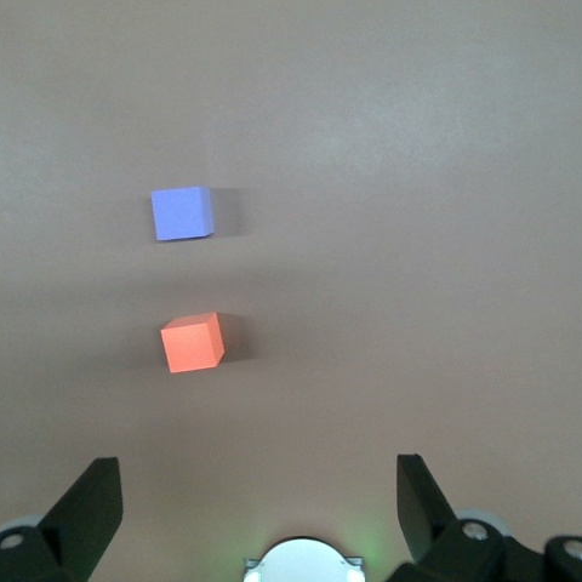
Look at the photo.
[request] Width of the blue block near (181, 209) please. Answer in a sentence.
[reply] The estimated width of the blue block near (181, 209) is 6.9 centimetres.
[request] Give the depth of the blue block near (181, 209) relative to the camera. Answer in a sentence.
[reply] The blue block near (181, 209) is at a depth of 56.6 centimetres.
